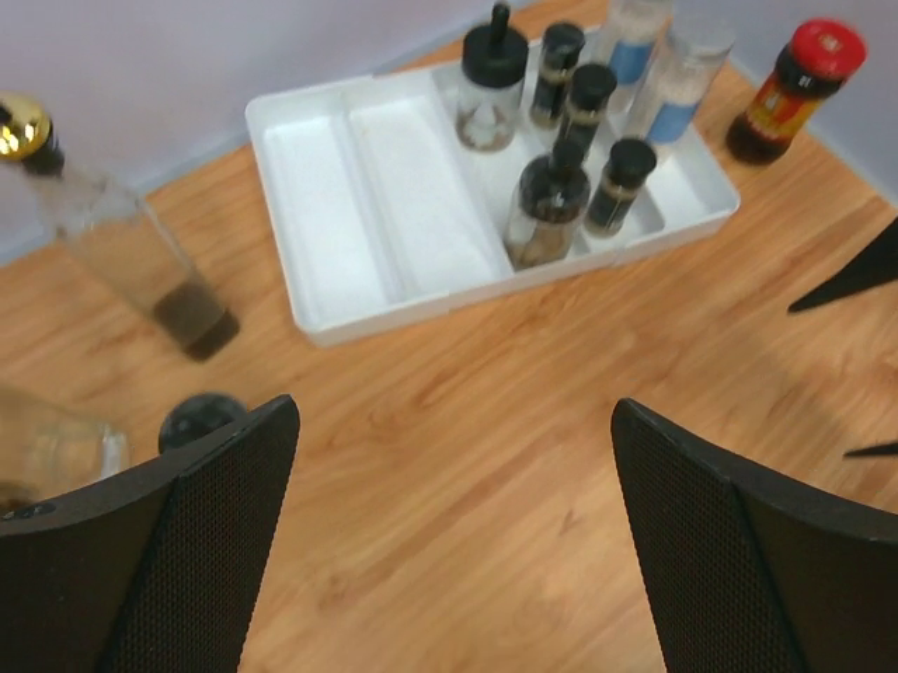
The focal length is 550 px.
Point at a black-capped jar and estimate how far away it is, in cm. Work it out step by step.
Location: (594, 83)
Edges: (567, 99), (604, 114)
Size in the image = √((604 - 567)² + (114 - 99)²) = 40 px
True size ≈ 3.7 cm
Distance from the camera = focal length · true size / size in the image = 550 · 3.7 / 40 = 50.9 cm
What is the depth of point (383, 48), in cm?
63.5
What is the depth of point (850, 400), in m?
0.507
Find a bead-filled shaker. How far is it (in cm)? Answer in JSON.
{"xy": [632, 164], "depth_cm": 46.1}
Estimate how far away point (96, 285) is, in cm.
51.7
